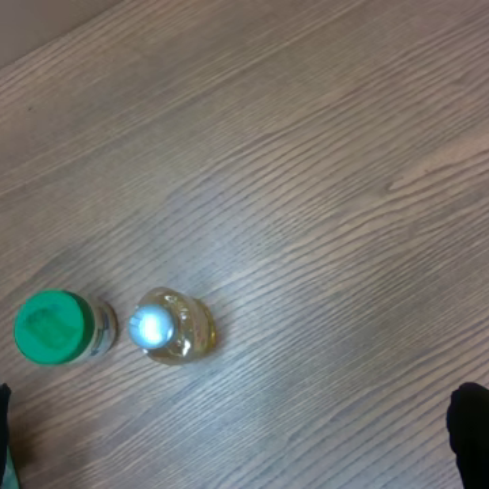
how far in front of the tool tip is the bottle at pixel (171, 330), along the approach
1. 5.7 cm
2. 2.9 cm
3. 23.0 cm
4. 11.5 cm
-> 3
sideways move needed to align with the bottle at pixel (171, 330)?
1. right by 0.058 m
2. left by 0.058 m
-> 2
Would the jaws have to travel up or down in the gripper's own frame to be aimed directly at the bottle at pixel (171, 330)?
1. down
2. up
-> 1
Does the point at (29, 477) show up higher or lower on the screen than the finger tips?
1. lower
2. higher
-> 1
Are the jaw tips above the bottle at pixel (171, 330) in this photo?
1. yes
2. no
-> 2
